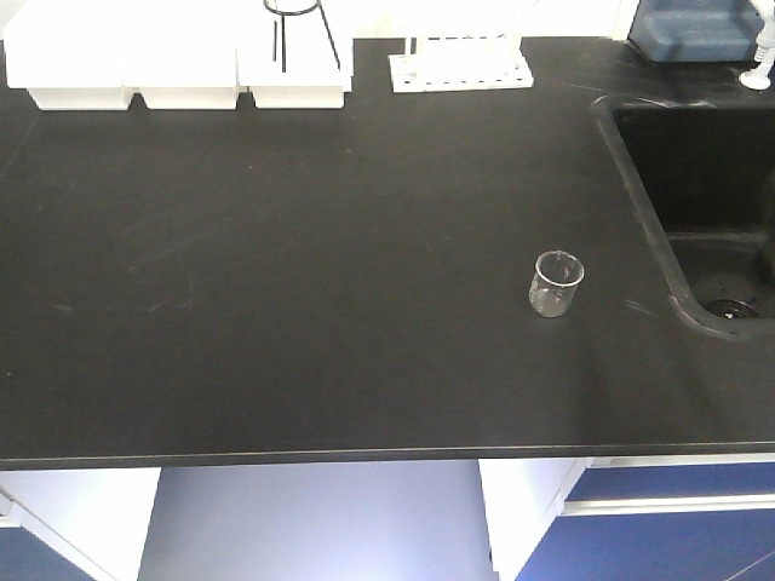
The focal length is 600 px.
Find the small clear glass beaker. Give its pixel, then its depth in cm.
(556, 277), 63.4 cm
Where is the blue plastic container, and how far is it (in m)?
(660, 30), 0.962 m
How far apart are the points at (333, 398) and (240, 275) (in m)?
0.196
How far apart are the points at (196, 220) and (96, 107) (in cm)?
30.2
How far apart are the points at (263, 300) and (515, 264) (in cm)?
29.0
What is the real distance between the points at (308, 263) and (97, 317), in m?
0.236
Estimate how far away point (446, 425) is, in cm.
56.3
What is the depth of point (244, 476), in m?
1.318
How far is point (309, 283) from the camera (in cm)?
67.2
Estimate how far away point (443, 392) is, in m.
0.587
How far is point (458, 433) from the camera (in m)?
0.559
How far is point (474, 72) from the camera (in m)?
0.935
